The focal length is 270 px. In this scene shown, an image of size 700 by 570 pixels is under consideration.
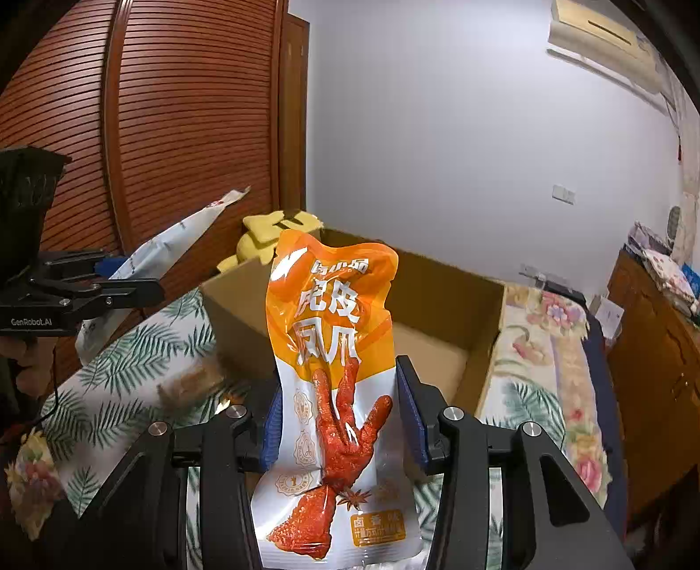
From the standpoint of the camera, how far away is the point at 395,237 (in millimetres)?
2105

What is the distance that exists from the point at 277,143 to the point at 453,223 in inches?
52.51

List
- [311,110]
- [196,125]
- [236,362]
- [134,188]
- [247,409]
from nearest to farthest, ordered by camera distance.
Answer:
1. [247,409]
2. [236,362]
3. [134,188]
4. [196,125]
5. [311,110]

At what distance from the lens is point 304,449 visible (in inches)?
3.46

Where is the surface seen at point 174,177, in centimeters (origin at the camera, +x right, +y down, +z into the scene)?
(-56.1, -34.9, 69.2)

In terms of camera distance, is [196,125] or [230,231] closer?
[196,125]

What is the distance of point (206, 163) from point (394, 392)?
97.7 cm

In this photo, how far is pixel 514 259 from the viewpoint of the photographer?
1.728 meters

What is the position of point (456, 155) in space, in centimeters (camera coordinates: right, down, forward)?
(72.1, -87.0, 159.1)

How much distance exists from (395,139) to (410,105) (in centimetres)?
28.1

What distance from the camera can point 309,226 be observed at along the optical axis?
3.722 ft

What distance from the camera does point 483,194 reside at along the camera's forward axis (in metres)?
1.630

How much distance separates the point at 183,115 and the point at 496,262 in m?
2.037

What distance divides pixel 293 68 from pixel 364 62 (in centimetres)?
51.4

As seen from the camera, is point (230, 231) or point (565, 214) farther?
point (565, 214)

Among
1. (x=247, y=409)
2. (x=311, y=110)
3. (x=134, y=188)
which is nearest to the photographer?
(x=247, y=409)

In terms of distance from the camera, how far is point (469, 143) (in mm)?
1508

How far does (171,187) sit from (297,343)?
86.9 cm

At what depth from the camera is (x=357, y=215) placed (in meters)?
2.169

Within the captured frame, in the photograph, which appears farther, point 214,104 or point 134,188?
point 214,104

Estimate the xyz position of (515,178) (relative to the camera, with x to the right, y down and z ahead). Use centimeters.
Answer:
(110.3, -70.7, 146.8)

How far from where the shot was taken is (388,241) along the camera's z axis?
2.151 m

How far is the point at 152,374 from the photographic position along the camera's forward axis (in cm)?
30.1
